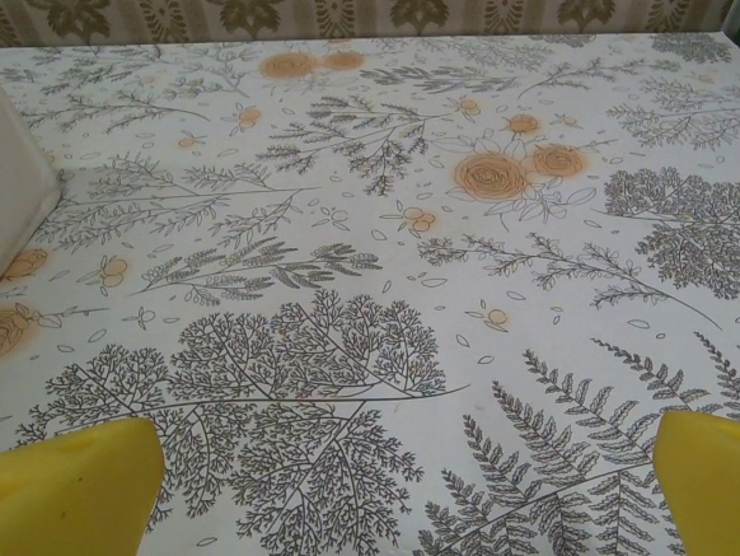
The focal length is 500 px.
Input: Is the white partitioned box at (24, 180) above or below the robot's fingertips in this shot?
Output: above
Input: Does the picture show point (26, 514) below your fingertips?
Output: yes
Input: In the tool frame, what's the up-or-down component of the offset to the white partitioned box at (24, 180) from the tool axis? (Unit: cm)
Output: up 0.3 cm
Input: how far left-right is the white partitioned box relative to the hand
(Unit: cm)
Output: left 18.0 cm
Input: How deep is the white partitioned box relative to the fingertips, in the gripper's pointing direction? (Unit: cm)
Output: about 15.8 cm
